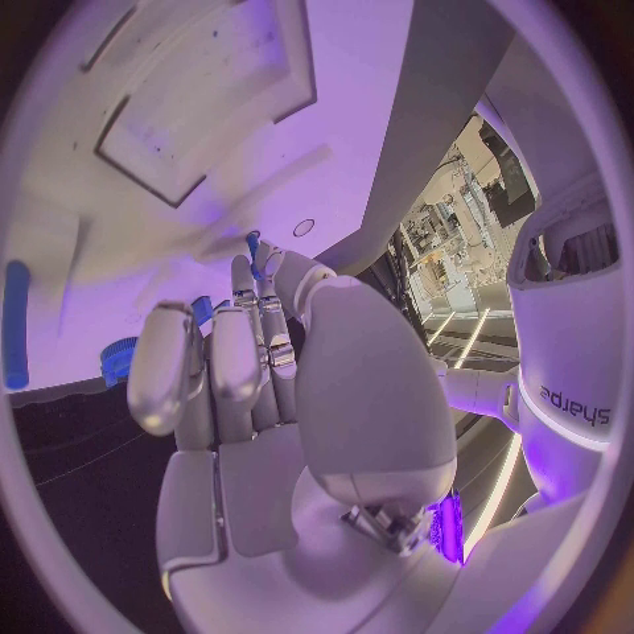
17 cm — is the point at (172, 237) closer than that to the camera? Write 1 for yes and 0 for no.
=> 1
Estimate the camera's range to the point at (317, 218). Use a full sentence.
=> The point at (317, 218) has a depth from the camera of 16.7 cm.
So how far away from us is the point at (365, 210) in this picture? Use a full sentence.
=> From the lens, the point at (365, 210) is about 21.0 cm away.
What's the camera depth reading for the point at (411, 225)? Use a full sentence.
=> Looking through the camera, the point at (411, 225) is about 285.3 cm away.
Please give distance of the point at (219, 268) from the point at (182, 206). Use a full sentence.
=> A straight line from the point at (219, 268) to the point at (182, 206) would be 7.1 cm long.
the depth at the point at (182, 206)? Use a full sentence.
=> Measured from the camera, the point at (182, 206) is 7.4 cm away.
Depth of the point at (177, 239) from the viewer? Use a full sentence.
=> The picture puts the point at (177, 239) at a depth of 8.9 cm.
